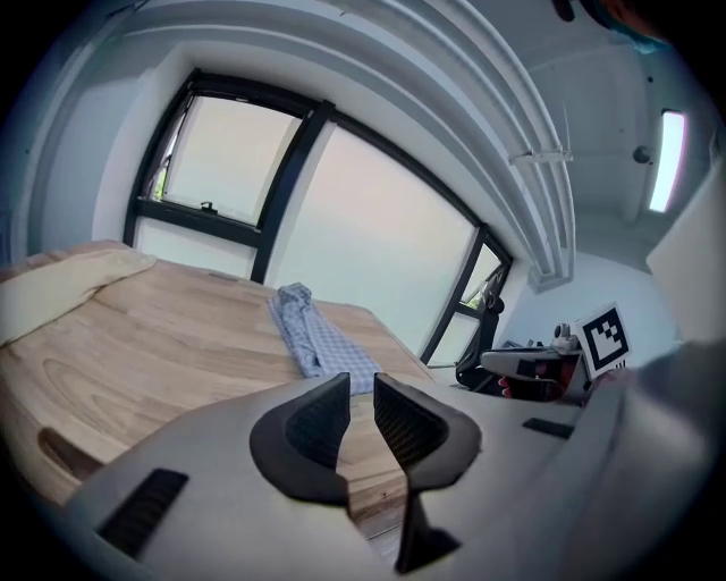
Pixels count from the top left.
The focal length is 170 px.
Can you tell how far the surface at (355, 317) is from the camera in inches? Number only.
28.7
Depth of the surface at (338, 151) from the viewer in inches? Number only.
35.3
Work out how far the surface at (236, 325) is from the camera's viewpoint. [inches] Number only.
13.9
